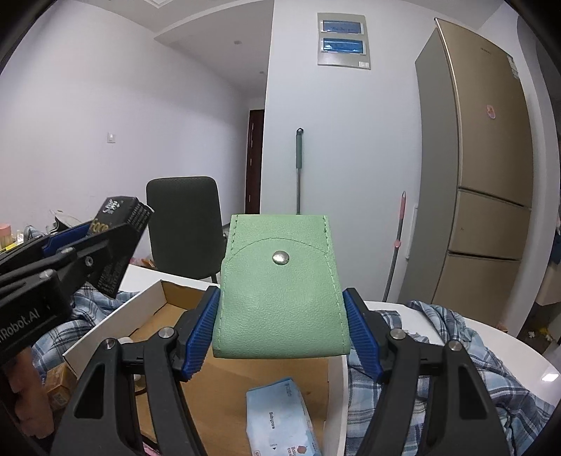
I'm about to grab the green leather pouch. How wide is it? Round it. 7cm
How far off is the light blue tissue pack from whoever took this picture? Round it. 11cm
